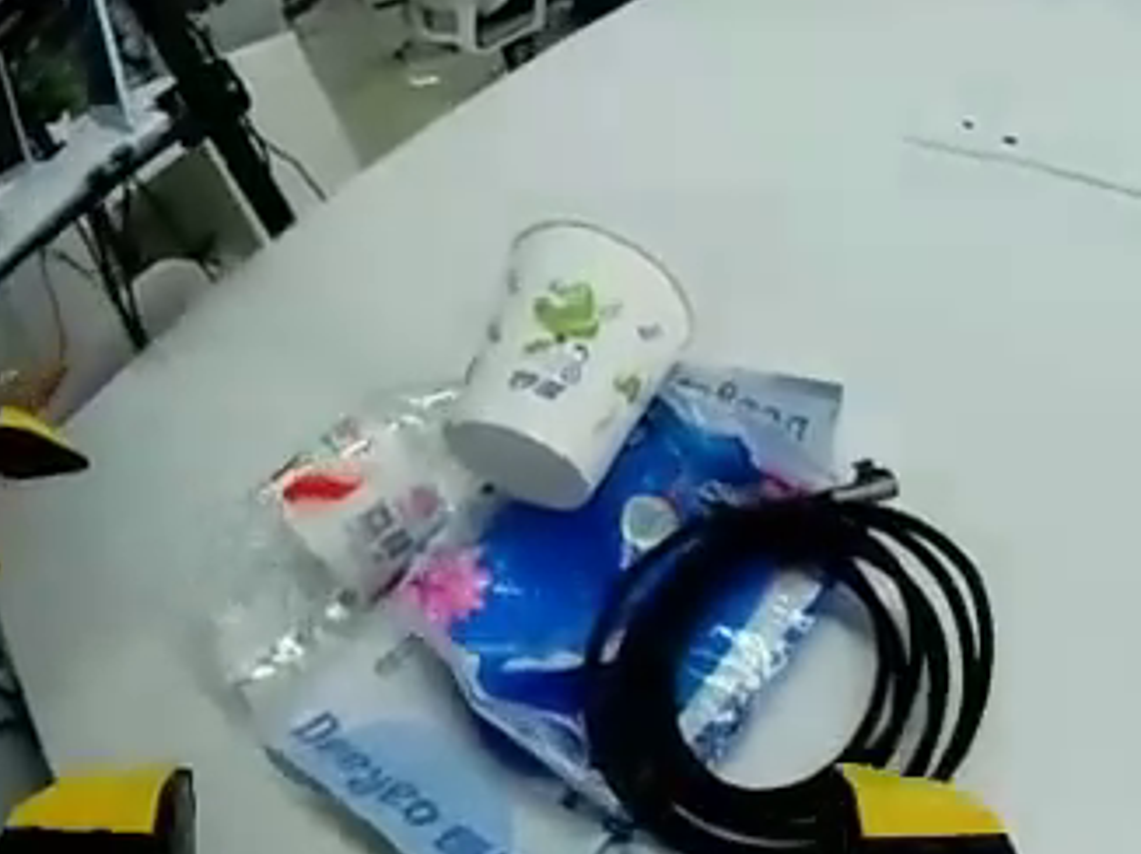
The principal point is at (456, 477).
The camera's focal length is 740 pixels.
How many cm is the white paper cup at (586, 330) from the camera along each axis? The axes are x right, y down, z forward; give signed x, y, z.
(3.3, -3.7, 23.0)

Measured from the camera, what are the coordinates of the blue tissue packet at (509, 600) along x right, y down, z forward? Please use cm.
(0.9, 4.9, 23.6)

